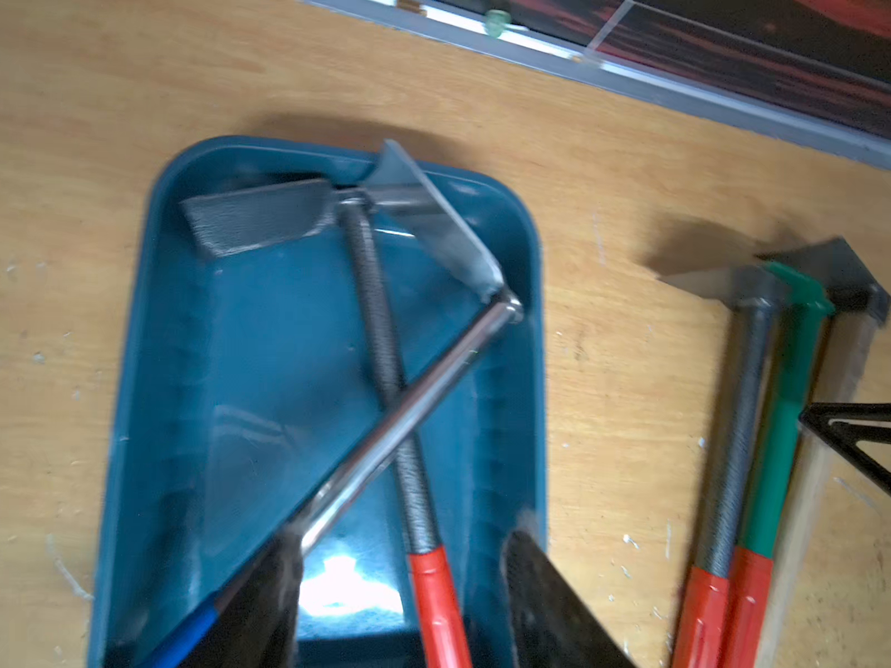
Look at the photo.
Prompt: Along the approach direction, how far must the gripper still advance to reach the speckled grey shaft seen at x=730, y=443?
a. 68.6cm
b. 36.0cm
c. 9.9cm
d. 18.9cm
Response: d

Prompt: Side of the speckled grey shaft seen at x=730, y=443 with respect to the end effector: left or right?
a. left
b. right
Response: b

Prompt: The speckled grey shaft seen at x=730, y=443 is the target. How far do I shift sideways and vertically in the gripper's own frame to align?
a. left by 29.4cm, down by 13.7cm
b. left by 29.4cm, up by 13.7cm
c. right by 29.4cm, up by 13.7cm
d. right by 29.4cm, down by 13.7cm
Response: d

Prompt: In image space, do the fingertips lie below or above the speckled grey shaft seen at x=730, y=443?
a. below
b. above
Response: a

